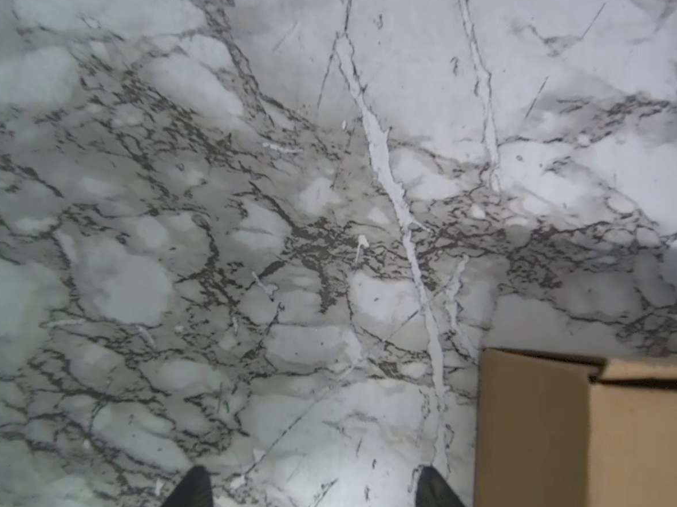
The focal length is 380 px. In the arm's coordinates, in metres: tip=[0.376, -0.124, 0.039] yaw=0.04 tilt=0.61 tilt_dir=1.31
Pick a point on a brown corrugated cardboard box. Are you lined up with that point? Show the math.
Brown corrugated cardboard box: pixel (662, 472)
Going straight down, the gripper lands at: (285, 445)
Offset right in the picture ≈ 0.084 m
Offset up in the picture ≈ 0.005 m (measured in the arm's xy plane; from this camera angle, the point appears below the landing spot)
Picture right, in the arm's axes = (cos(yaw), sin(yaw)) = (cos(0.04), sin(0.04)) = (0.999, 0.040)
Picture up, in the arm's axes = (-sin(yaw), cos(yaw)) = (-0.040, 0.999)
Move = offset right * picture right + offset up * picture up = 0.084 * (0.999, 0.040) + 0.005 * (-0.040, 0.999) = (0.084, 0.008) m
New position = tip + move = (0.376, -0.124) + (0.084, 0.008) = (0.460, -0.116) m
Distance to move = sqrt(0.084^2 + 0.008^2) = 0.084 m
Lined up (within 0.02 m)? 0.084 >= 0.02, so no
